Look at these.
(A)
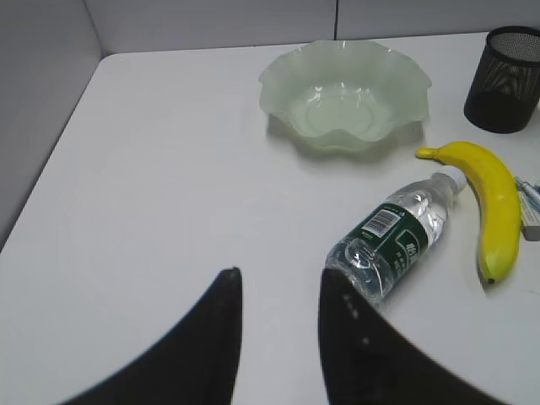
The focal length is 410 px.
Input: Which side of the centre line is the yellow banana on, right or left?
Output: right
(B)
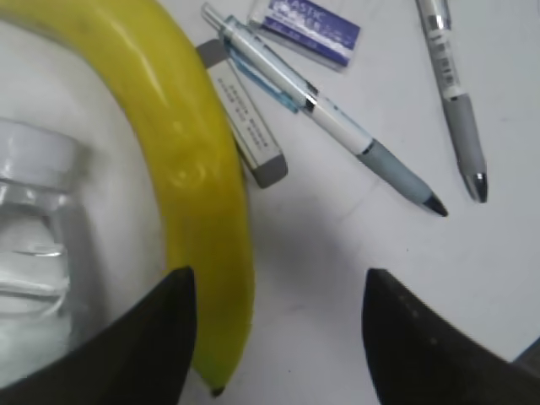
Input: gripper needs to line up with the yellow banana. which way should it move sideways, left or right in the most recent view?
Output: left
